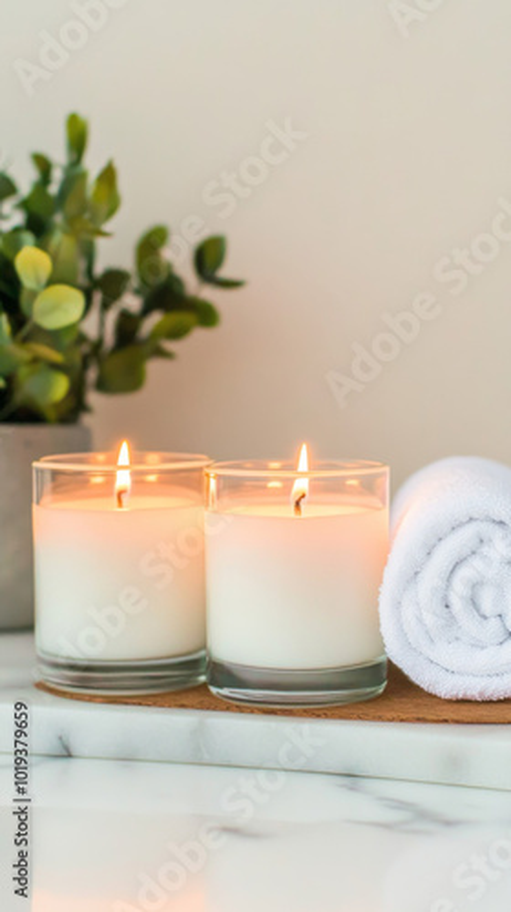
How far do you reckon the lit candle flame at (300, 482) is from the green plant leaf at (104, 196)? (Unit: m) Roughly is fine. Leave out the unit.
0.26
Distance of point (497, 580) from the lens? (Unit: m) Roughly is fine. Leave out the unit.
0.68
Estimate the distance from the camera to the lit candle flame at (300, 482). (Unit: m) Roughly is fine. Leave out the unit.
0.69
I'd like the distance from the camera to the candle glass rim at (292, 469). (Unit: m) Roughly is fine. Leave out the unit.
0.76
